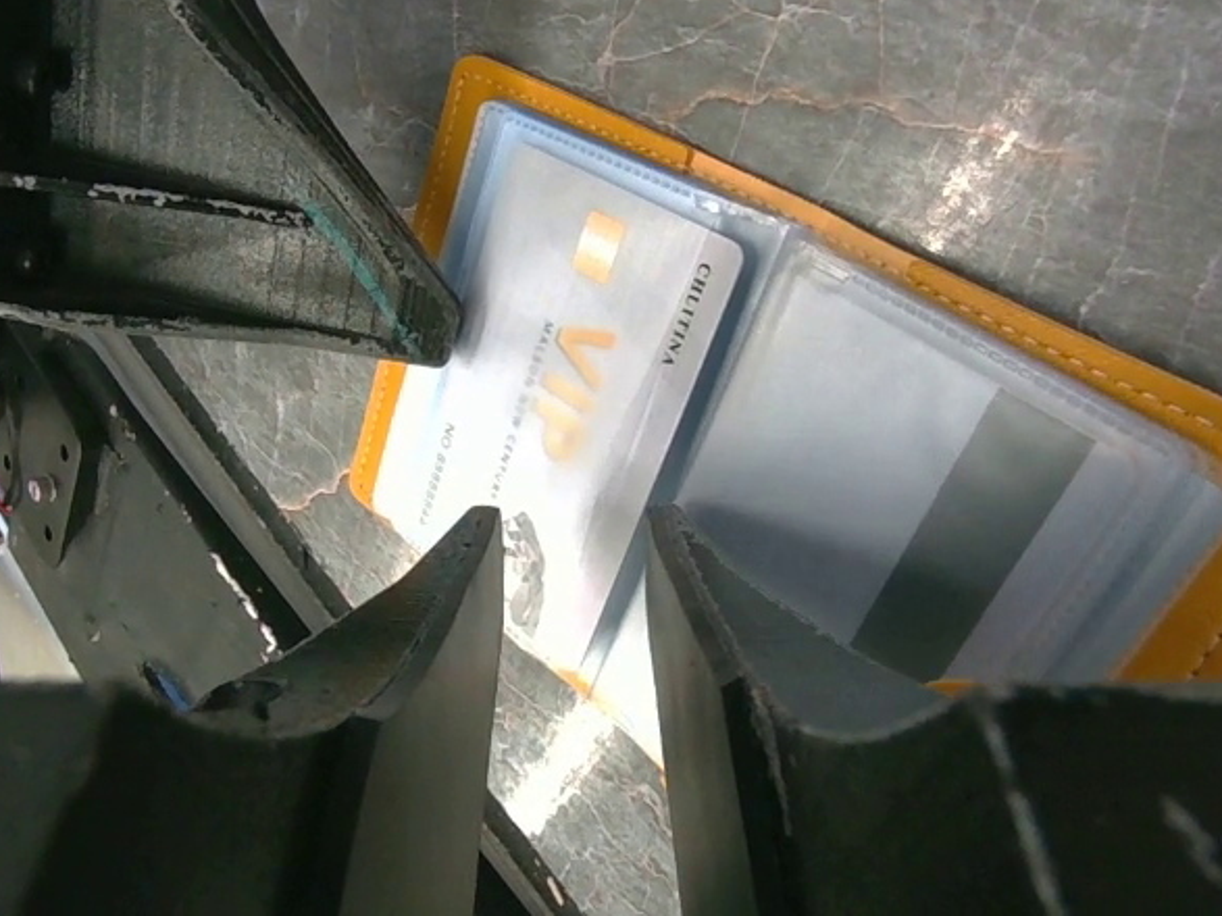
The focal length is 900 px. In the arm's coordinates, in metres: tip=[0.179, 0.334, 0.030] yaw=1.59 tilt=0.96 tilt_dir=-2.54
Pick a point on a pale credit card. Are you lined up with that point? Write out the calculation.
Pale credit card: at (533, 427)
Spot straight below the gripper: (617, 510)
Gap right in the image ≈ -0.019 m
Gap up in the image ≈ 0.013 m
Image right, in the arm's axes = (cos(yaw), sin(yaw)) = (cos(1.59), sin(1.59)) = (-0.019, 1.000)
Image up, in the arm's axes = (-sin(yaw), cos(yaw)) = (-1.000, -0.019)
Move = gap right × image right + gap up × image up = -0.019 × (-0.019, 1.000) + 0.013 × (-1.000, -0.019) = (-0.013, -0.019) m
Target = tip + move = (0.179, 0.334) + (-0.013, -0.019) = (0.166, 0.315) m
Distance to move = √((-0.013)² + (-0.019)²) = 0.023 m
Lined up (within 0.02 m)? 0.023 ≥ 0.02, so no
